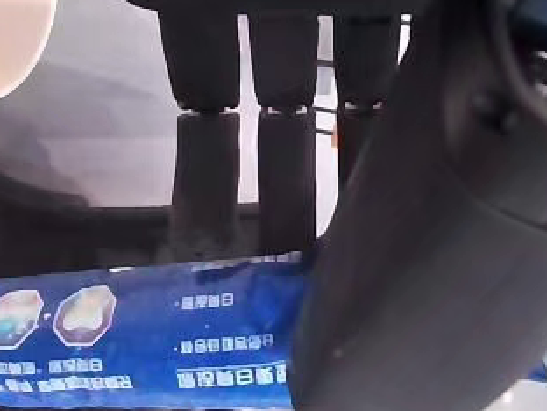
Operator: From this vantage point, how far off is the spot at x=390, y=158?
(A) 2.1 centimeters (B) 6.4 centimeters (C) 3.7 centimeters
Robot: B
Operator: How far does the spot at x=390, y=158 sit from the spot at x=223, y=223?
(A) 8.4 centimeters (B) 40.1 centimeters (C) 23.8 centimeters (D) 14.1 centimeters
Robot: A
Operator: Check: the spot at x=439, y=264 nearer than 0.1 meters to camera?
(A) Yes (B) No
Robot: A
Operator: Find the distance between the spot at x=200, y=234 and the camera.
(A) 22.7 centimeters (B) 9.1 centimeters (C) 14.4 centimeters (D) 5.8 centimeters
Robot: C
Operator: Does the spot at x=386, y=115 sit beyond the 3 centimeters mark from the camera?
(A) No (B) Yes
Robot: B
